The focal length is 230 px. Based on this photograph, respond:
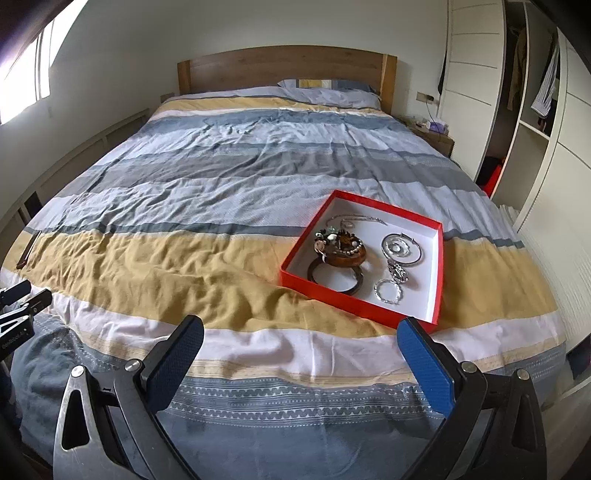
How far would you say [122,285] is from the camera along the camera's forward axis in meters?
0.267

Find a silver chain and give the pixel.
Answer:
[350,218]

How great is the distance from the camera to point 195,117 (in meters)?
1.072

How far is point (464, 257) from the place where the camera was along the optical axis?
31.2 cm

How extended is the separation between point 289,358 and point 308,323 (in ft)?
0.160

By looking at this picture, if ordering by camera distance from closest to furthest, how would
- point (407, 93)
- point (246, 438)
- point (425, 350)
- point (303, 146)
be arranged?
1. point (425, 350)
2. point (246, 438)
3. point (303, 146)
4. point (407, 93)

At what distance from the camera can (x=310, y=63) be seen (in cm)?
132.1

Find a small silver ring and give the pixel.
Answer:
(388, 292)

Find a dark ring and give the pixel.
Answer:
[334,283]

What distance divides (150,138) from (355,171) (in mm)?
1031

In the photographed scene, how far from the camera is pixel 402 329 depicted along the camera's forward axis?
0.098 m

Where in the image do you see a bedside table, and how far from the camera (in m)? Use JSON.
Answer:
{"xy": [432, 135], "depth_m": 1.380}

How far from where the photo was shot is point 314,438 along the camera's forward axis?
140mm

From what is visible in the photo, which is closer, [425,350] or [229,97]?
[425,350]

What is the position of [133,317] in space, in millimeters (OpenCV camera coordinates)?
(-227, 89, 239)

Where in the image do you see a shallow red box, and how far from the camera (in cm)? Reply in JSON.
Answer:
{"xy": [355, 303], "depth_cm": 24.9}

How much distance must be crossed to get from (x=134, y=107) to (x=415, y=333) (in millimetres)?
2433

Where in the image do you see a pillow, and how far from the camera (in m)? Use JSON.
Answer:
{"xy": [345, 84], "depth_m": 1.360}

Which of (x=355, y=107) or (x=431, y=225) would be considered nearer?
(x=431, y=225)

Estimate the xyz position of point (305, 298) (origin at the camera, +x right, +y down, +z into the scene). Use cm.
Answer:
(0.6, 5.9, 28.1)

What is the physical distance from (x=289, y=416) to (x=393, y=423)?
0.098 m

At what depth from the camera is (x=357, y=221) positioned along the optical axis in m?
0.388

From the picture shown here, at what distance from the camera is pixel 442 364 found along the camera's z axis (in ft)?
0.206
